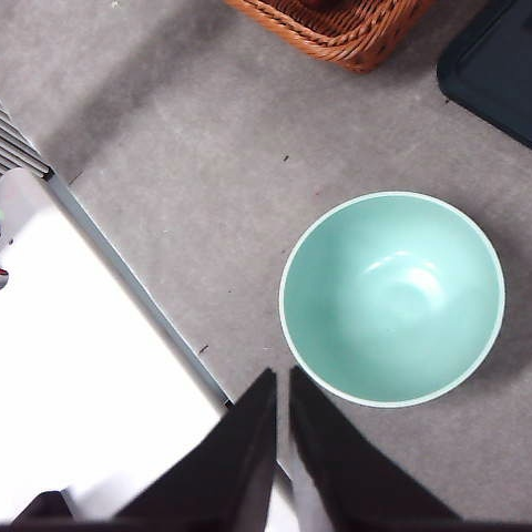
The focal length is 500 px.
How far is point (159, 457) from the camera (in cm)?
34.5
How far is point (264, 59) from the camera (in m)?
0.425
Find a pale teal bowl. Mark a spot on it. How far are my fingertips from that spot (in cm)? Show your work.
Where the fingertips would meet: pixel (284, 384), depth ≈ 12.3 cm
Pale teal bowl: pixel (394, 290), depth ≈ 32.2 cm
Ahead = object depth − fingertip depth = 32.2 − 12.3 = 19.9 cm
Right of the fingertips ≈ 7.2 cm
Down from the fingertips ≈ -1.3 cm
Total distance = √(ahead² + right² + down²) = √(19.9² + 7.2² + (-1.3)²) = 21.2 cm
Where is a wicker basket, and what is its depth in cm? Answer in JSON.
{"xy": [356, 33], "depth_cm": 31.9}
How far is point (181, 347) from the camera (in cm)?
37.1
